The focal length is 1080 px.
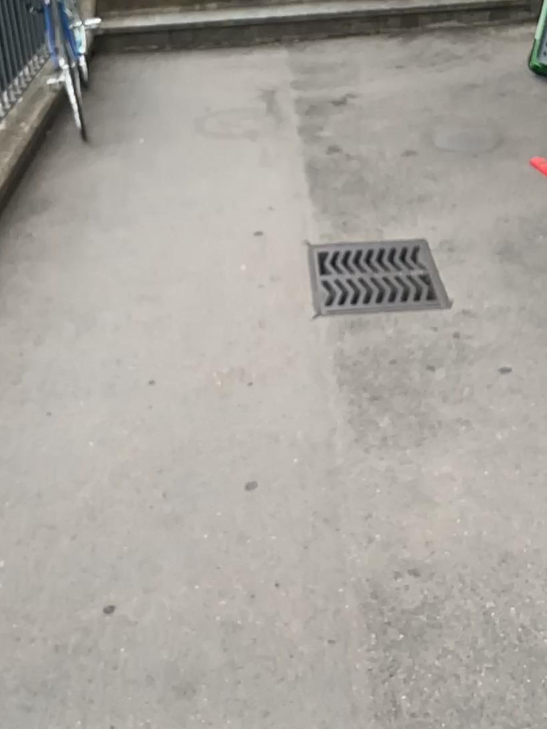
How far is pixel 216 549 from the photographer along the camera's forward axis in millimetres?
2392

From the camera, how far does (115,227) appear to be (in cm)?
411

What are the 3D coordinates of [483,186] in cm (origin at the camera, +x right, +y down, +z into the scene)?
(84, -71, 429)

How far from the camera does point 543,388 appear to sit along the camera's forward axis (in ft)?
9.59

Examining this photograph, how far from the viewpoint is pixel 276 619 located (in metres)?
2.19

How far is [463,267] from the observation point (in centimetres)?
365

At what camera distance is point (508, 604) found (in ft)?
7.19

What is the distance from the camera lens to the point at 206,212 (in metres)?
4.21

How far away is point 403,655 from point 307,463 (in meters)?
0.68

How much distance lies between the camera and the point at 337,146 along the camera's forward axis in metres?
4.80

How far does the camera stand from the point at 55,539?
2.45m

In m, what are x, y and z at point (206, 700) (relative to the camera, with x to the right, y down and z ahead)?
(-0.12, 0.60, 2.01)

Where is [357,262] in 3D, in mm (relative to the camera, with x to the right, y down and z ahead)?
(288, -350, 3700)

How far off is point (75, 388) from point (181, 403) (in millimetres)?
321
